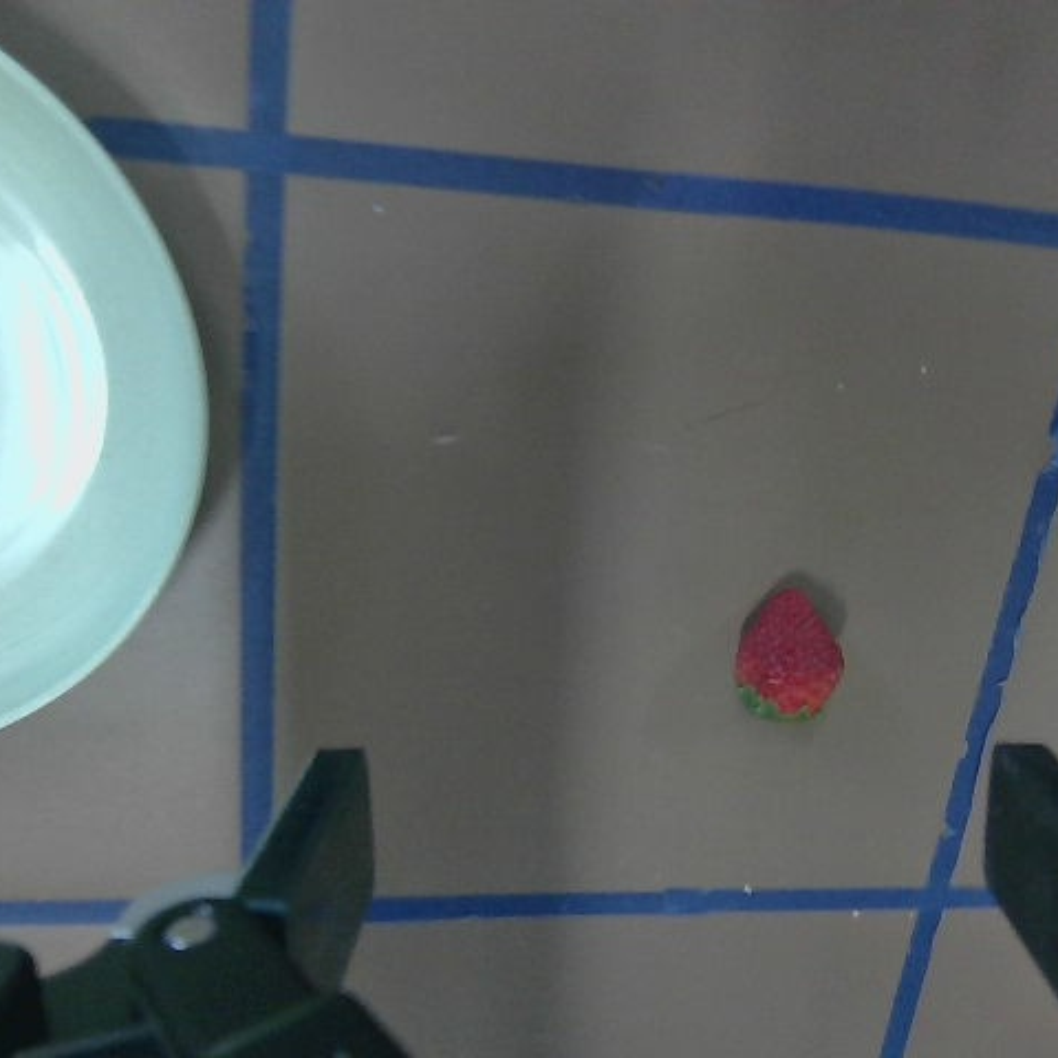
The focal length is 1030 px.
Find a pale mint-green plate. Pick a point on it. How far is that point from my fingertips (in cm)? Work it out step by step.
Where the fingertips would meet: pixel (676, 775), depth ≈ 15.9 cm
Pale mint-green plate: pixel (42, 391), depth ≈ 26.5 cm
Forward = object depth - fingertip depth = 26.5 - 15.9 = 10.6 cm
Right of the fingertips ≈ -15.5 cm
Down from the fingertips ≈ -7.3 cm
Total distance = sqrt(forward^2 + right^2 + down^2) = sqrt(10.6^2 + (-15.5)^2 + (-7.3)^2) = 20.1 cm
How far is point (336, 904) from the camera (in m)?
0.127
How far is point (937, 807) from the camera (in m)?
0.364
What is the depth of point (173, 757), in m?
0.314
